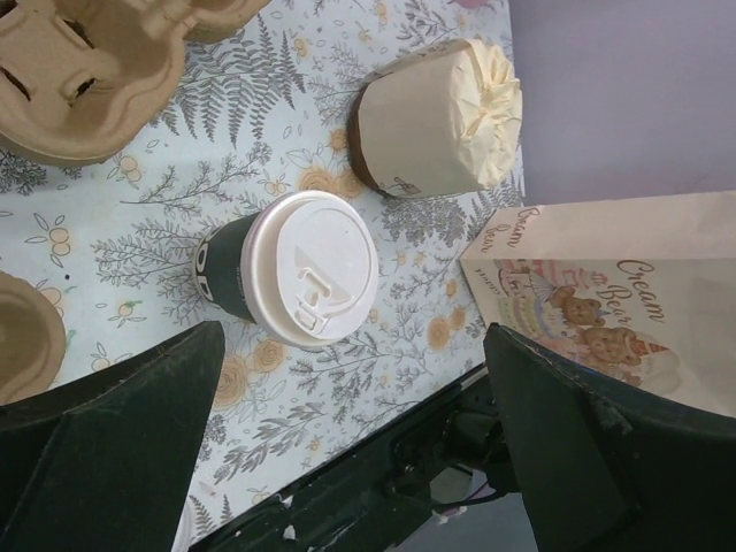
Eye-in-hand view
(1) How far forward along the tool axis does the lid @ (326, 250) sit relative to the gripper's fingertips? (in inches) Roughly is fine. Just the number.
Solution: 4
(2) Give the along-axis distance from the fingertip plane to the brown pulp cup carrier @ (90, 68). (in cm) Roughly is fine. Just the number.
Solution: 16
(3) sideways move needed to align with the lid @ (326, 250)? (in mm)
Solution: 17 to the left
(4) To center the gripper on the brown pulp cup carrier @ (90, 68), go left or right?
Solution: left
